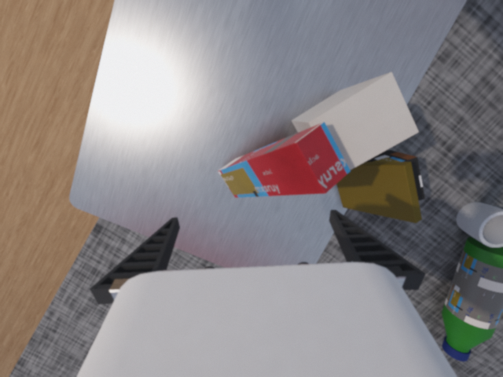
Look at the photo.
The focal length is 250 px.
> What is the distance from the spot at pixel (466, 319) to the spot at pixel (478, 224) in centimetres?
13
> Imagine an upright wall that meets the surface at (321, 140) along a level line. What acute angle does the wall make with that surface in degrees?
56
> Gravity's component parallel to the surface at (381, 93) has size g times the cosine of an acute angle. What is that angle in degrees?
90
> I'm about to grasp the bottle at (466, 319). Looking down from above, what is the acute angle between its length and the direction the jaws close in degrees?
82
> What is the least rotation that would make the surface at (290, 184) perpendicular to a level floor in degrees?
34
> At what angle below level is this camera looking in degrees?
74
